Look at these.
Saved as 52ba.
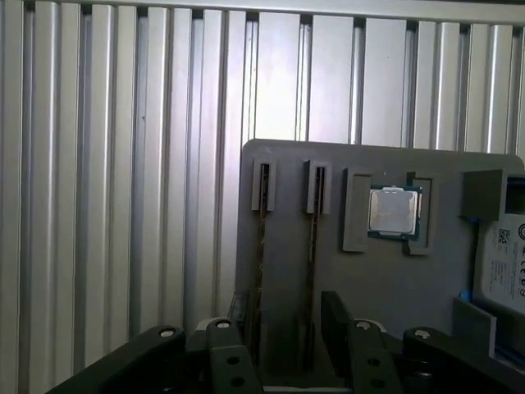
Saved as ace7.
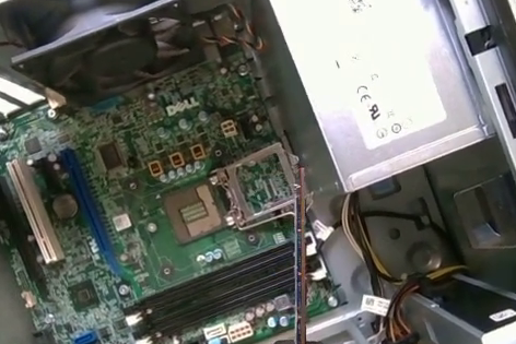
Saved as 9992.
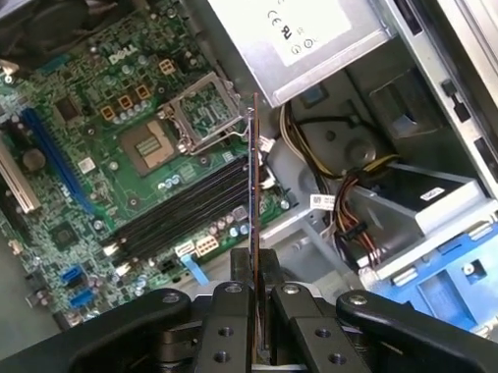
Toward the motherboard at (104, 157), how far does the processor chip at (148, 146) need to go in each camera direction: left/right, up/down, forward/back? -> left: 0.041 m; down: 0.010 m; forward: 0.001 m
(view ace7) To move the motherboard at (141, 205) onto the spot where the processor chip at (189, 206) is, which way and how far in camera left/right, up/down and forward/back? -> right: 0.040 m; down: 0.001 m; back: 0.001 m
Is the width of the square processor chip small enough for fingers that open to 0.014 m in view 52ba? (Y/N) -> N
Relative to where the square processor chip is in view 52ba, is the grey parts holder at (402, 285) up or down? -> down
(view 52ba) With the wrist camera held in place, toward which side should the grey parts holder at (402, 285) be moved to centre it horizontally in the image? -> left
